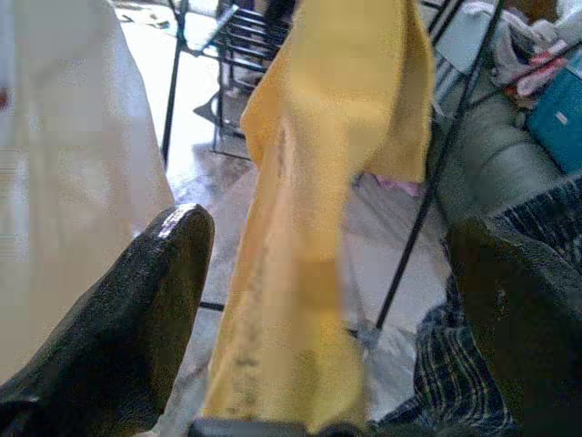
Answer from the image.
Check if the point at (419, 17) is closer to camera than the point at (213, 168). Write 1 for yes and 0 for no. 1
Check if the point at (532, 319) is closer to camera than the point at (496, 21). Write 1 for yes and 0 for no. 1
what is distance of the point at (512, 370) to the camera 75 mm
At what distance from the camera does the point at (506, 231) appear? 85 mm
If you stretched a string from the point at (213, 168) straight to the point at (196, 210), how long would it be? 1167 mm
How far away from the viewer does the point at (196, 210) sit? 94 mm
